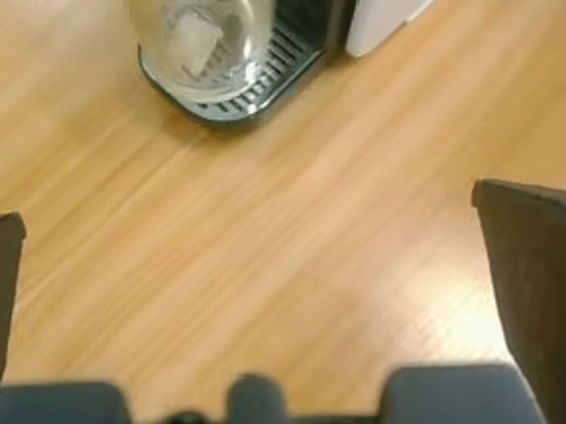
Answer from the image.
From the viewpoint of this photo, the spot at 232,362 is 11 inches away.
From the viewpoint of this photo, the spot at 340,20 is 12 inches away.
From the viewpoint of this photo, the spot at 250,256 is 12 inches away.
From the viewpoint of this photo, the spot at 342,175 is 13 inches away.
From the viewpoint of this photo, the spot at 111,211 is 12 inches away.
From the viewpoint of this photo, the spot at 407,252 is 12 inches away.
